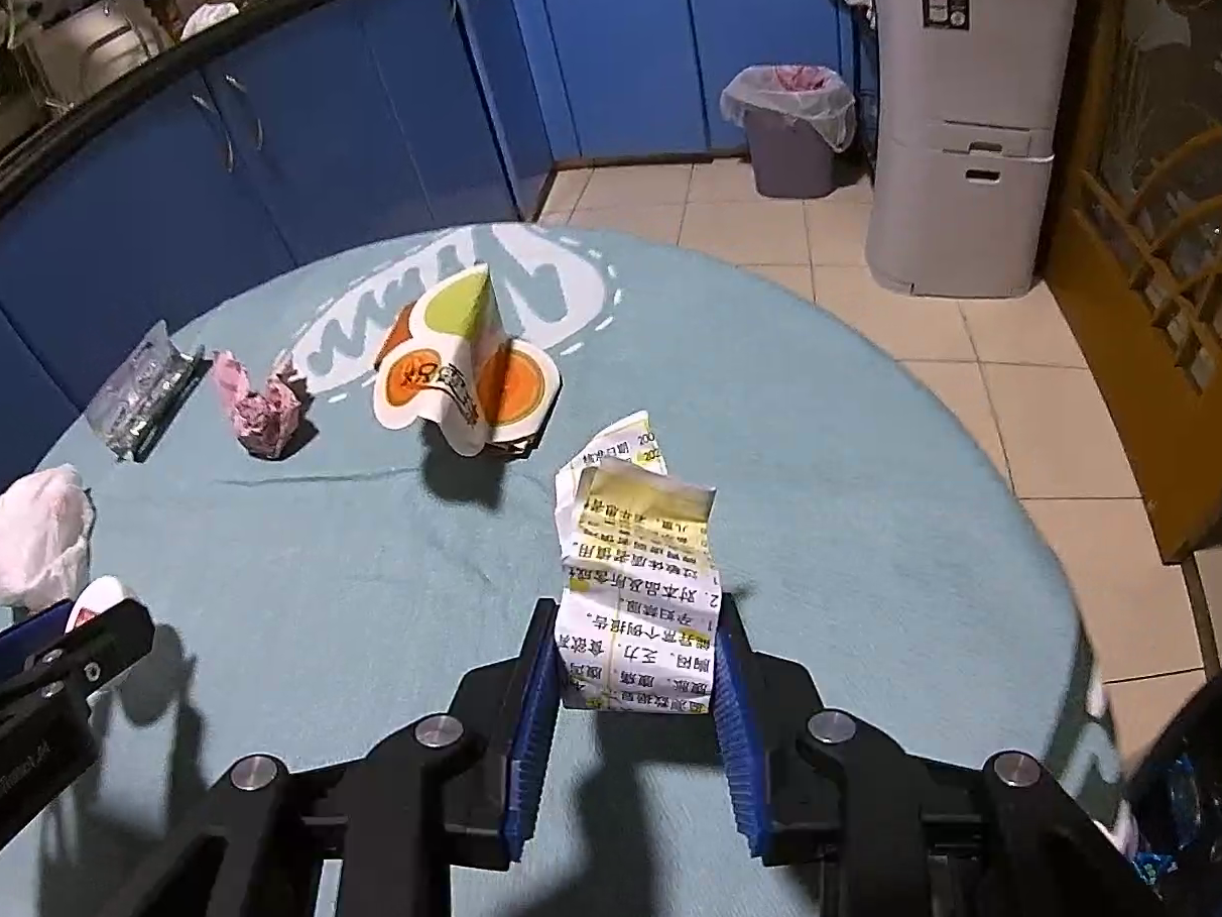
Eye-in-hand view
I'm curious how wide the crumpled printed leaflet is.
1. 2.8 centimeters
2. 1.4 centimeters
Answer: 1
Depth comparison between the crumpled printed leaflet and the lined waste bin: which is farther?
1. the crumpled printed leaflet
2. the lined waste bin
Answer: 2
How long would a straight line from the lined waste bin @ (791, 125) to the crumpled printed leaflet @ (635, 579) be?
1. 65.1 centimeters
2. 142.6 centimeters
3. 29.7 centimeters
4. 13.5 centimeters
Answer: 2
